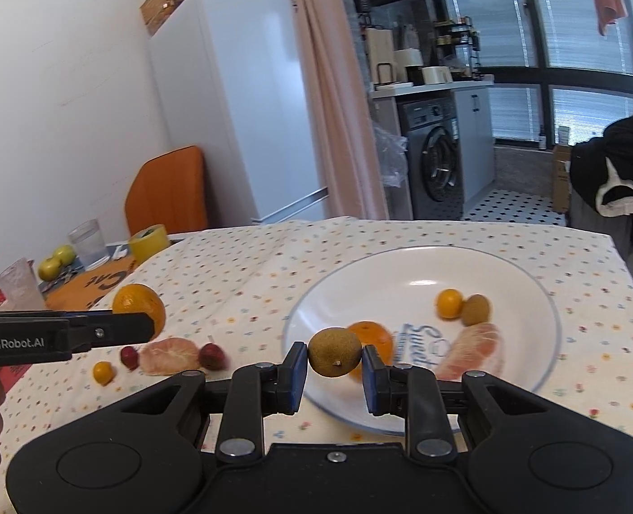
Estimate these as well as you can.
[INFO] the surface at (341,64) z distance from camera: 1.1 metres
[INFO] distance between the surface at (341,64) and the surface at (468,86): 1.2 metres
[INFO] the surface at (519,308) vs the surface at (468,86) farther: the surface at (468,86)
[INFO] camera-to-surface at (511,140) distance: 2.2 metres
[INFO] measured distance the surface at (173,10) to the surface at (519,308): 1.4 metres
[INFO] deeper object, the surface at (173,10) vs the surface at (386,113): the surface at (386,113)
